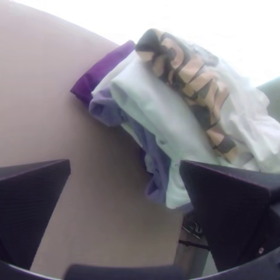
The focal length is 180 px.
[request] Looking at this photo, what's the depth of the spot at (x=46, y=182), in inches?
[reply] 3.0 inches.
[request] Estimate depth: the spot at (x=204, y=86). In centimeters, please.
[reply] 19.3 centimeters.
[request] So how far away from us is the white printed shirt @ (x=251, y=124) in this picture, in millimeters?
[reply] 212 millimeters.
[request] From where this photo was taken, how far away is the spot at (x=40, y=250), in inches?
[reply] 8.2 inches.
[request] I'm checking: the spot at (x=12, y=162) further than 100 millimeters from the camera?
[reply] Yes.
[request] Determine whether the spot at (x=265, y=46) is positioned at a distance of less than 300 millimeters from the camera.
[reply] No.
